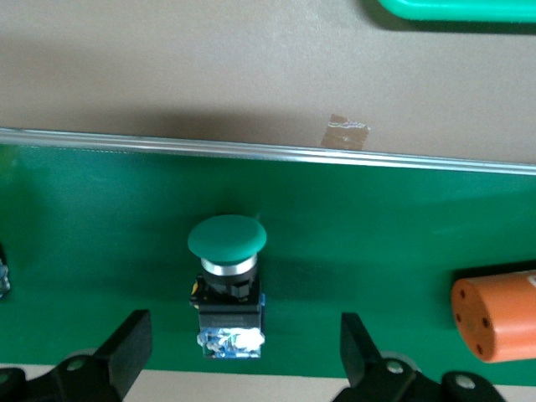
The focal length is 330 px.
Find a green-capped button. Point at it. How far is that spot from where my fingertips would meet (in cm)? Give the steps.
Where the fingertips would meet: at (248, 320), depth ≈ 16.4 cm
Green-capped button: at (224, 239), depth ≈ 16.4 cm
Forward = object depth - fingertip depth = 16.4 - 16.4 = 0.0 cm
Right of the fingertips ≈ -1.3 cm
Down from the fingertips ≈ -4.1 cm
Distance = sqrt(forward^2 + right^2 + down^2) = sqrt(0.0^2 + (-1.3)^2 + (-4.1)^2) = 4.3 cm
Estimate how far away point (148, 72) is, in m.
0.214
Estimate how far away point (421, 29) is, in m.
0.205
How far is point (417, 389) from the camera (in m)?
0.098
